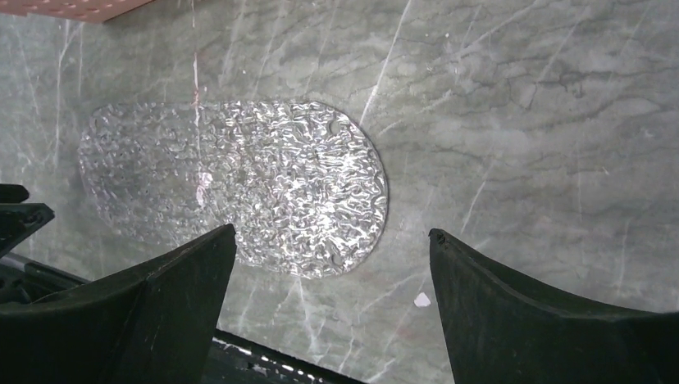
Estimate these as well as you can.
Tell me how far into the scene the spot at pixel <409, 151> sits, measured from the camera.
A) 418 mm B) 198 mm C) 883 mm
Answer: B
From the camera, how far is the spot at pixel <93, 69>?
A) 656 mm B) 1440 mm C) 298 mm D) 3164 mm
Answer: C
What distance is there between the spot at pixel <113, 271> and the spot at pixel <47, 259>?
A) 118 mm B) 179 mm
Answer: A
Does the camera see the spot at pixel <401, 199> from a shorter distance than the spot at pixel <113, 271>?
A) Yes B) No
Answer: A
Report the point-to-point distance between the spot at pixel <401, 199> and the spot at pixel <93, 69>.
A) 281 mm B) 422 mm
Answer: A
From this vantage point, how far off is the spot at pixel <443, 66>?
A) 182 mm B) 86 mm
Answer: A
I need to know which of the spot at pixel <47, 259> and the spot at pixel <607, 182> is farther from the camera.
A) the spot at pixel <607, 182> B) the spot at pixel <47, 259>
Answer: B
